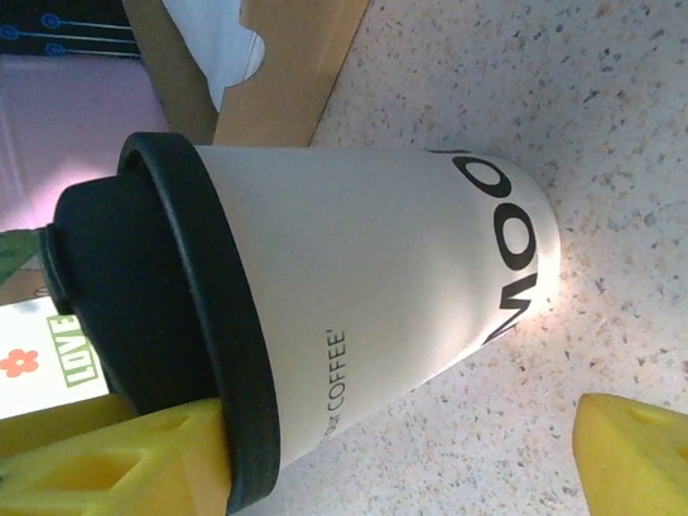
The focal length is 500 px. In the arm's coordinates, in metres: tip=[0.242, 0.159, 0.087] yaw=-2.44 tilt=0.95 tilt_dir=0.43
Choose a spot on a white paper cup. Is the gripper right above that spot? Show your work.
White paper cup: at (374, 273)
Where the gripper would land: (636, 316)
Error right in the image: about -0.014 m
Error up in the image: about 0.026 m
Image right, in the arm's axes = (cos(yaw), sin(yaw)) = (cos(-2.44), sin(-2.44)) = (-0.764, -0.645)
Image up, in the arm's axes = (-sin(yaw), cos(yaw)) = (0.645, -0.764)
Move = error right * image right + error up * image up = -0.014 * (-0.764, -0.645) + 0.026 * (0.645, -0.764) = (0.027, -0.011) m
New position = tip + move = (0.242, 0.159) + (0.027, -0.011) = (0.269, 0.148) m
Distance to move = sqrt(0.027^2 + (-0.011)^2) = 0.029 m
Lined up (within 0.02 m)? 0.029 >= 0.02, so no
